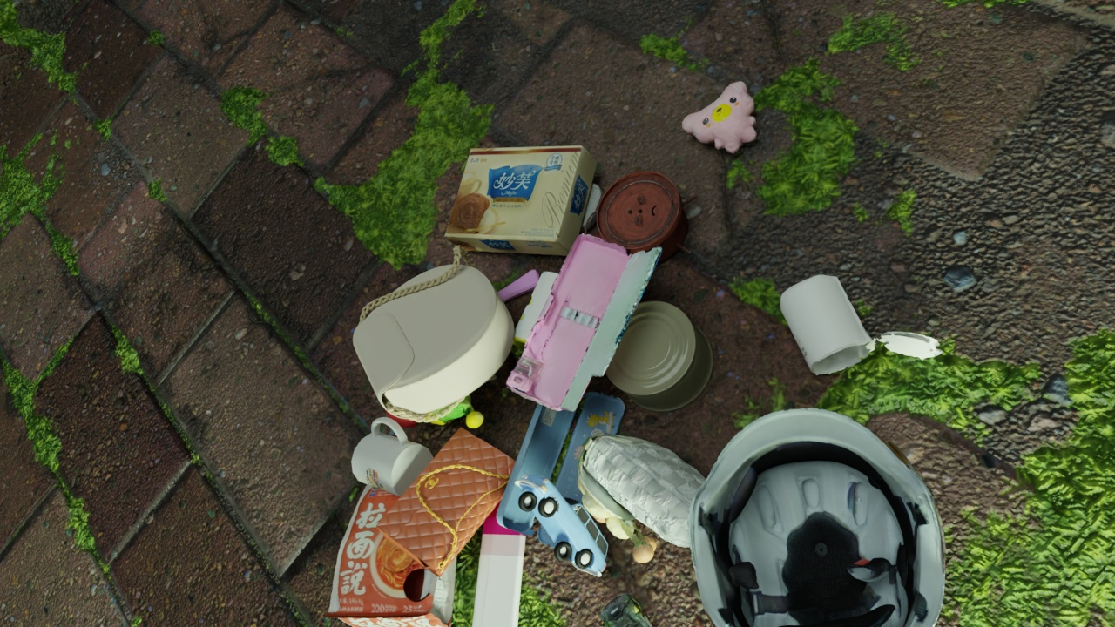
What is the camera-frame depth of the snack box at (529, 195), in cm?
119.5
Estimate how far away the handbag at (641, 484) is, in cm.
93.6
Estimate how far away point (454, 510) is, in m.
1.020
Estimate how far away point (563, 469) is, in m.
1.014
